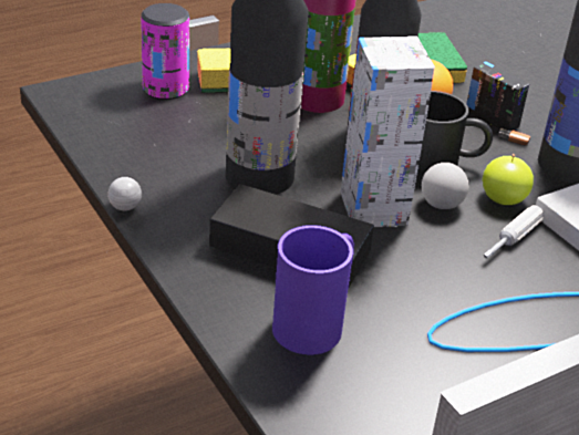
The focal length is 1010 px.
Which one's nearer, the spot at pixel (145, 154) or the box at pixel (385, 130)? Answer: The box at pixel (385, 130).
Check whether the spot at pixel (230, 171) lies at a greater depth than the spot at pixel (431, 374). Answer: Yes.
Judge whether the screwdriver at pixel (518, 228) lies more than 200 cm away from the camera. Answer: No.
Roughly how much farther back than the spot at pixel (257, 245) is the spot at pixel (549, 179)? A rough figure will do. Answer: Around 19 cm.
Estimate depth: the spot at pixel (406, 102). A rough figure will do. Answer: Around 111 cm.
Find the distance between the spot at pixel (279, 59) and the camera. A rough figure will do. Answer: Around 114 cm.
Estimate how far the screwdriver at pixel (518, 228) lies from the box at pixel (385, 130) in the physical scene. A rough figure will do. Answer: Around 21 cm.
